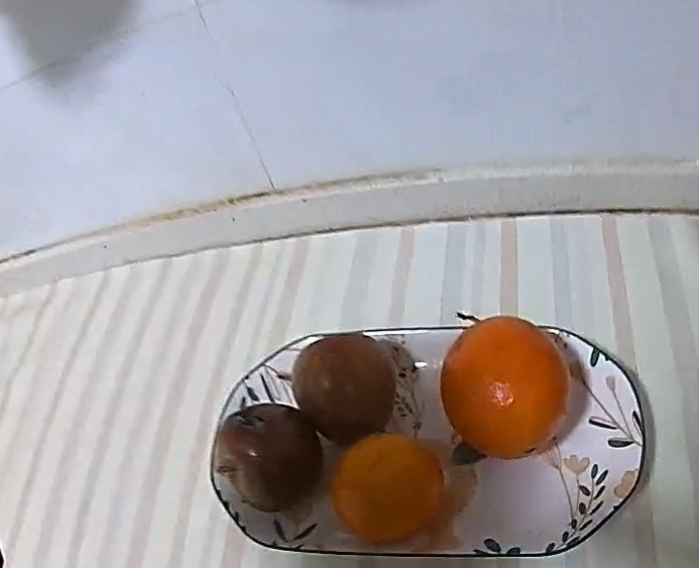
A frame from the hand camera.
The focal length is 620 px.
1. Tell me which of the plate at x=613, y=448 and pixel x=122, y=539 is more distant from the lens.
pixel x=122, y=539
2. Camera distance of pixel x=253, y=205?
about 0.552m
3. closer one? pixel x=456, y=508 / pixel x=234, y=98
pixel x=456, y=508
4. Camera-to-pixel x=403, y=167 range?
about 0.517m
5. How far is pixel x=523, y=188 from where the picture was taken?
about 0.496m
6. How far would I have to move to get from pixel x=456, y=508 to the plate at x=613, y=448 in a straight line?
about 0.102m
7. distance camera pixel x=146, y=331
about 0.550m
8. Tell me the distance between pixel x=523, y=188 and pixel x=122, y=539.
about 0.412m
